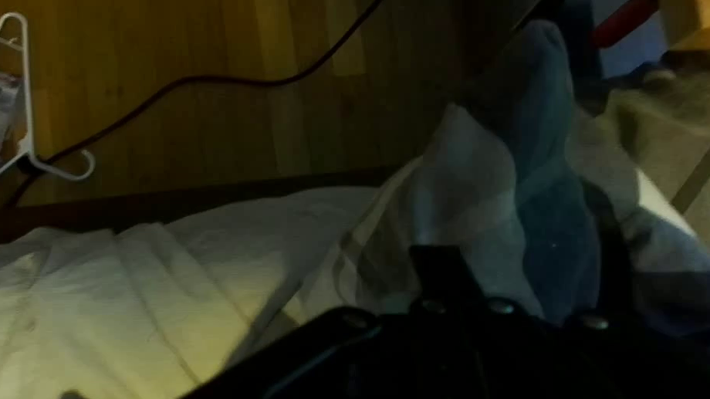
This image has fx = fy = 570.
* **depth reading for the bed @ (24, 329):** 340 millimeters
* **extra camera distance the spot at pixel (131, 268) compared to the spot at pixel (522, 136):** 177 millimeters
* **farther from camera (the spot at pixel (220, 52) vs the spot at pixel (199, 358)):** the spot at pixel (220, 52)
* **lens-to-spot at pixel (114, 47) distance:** 1019 millimeters
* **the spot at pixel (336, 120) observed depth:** 1044 millimeters
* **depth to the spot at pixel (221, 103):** 1024 millimeters
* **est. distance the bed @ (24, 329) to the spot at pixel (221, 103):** 731 millimeters
